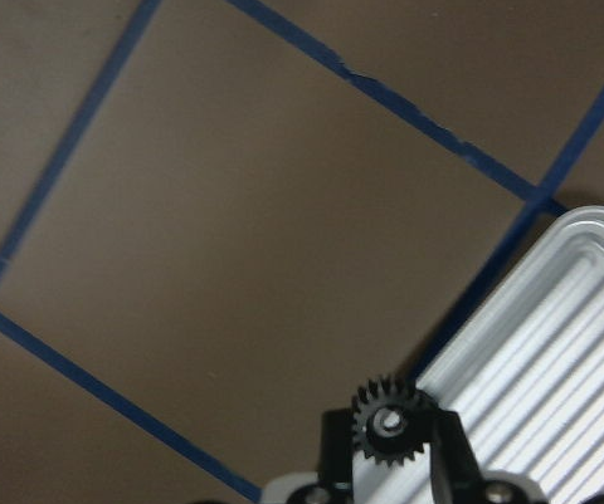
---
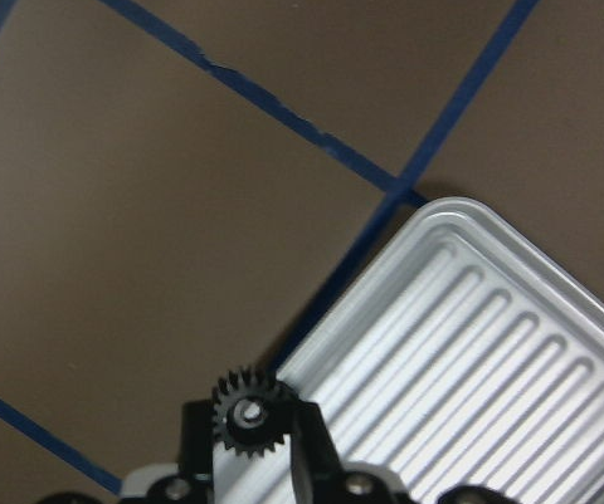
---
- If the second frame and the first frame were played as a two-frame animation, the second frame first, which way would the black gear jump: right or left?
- right
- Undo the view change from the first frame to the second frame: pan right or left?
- left
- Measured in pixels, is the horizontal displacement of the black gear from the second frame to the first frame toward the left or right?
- right
